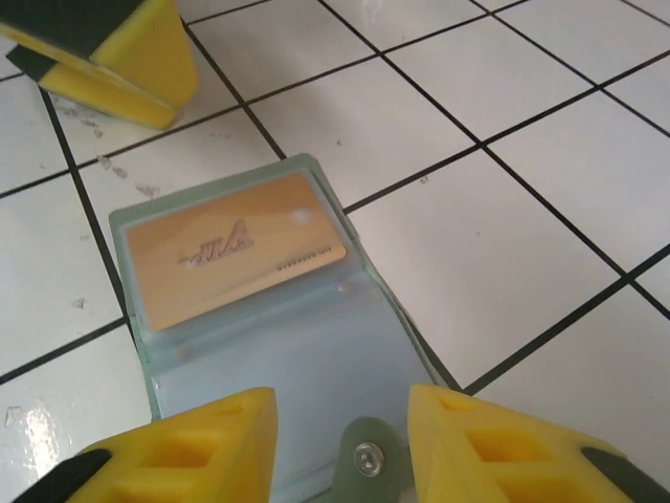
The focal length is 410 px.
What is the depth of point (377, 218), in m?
0.205
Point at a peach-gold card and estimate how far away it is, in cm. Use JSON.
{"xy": [220, 250], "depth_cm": 18.1}
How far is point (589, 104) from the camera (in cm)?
25.1
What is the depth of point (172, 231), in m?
0.188
